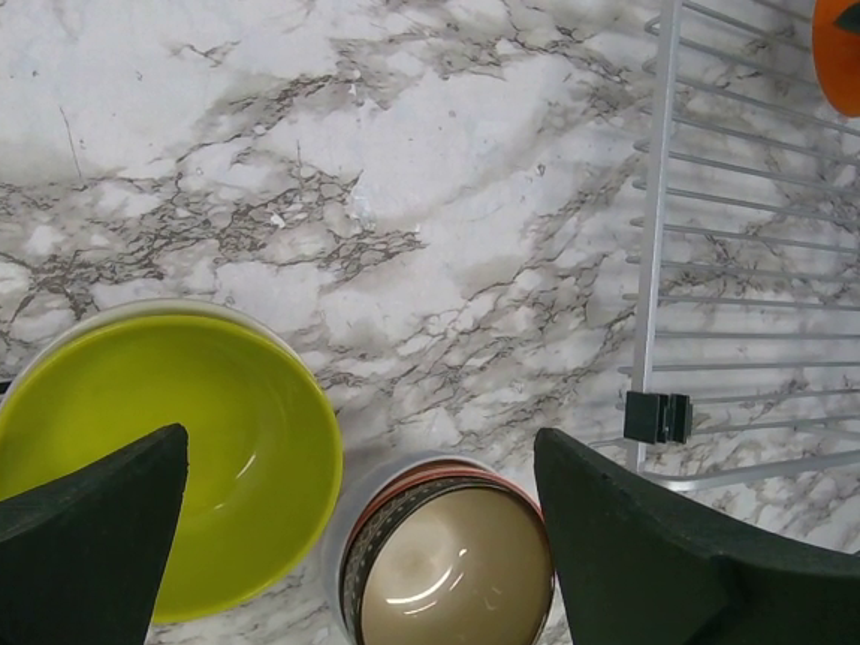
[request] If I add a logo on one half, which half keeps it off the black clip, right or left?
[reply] left
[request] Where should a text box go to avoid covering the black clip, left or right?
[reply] left
